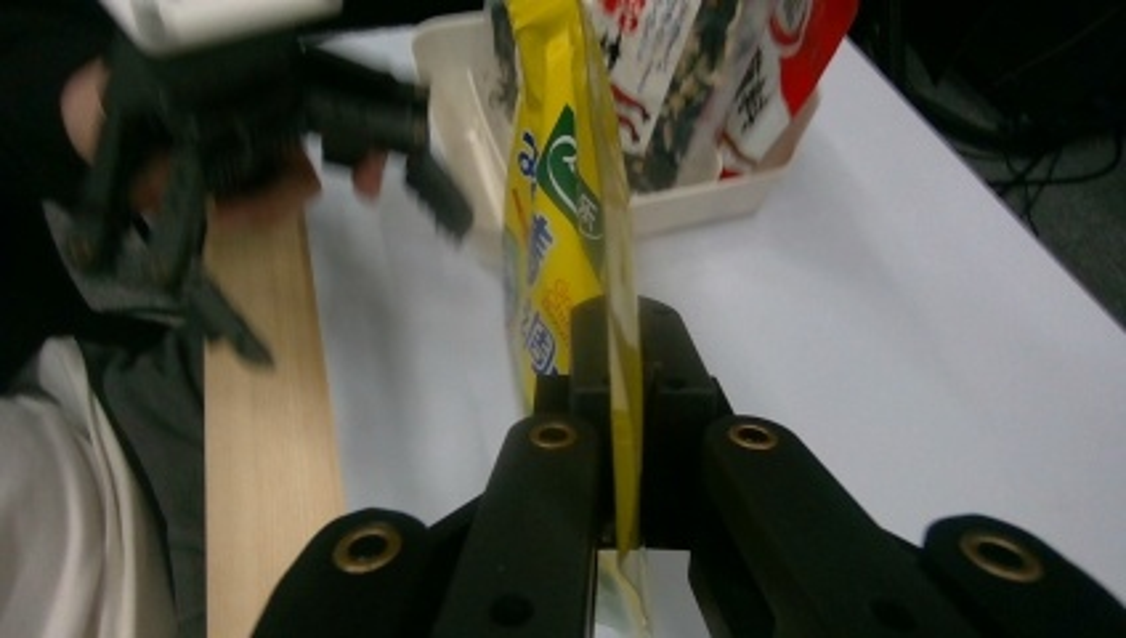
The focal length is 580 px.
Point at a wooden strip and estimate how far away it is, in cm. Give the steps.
Pixel: (274, 493)
Edges: (208, 428), (333, 427)
Size in the image = √((333 - 208)² + (428 - 427)²) = 125 px
True size ≈ 7.1 cm
Depth = focal length × true size / size in the image = 580 × 7.1 / 125 = 32.9 cm
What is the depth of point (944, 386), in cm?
34.9
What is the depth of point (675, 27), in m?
0.30
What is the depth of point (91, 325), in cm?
43.7
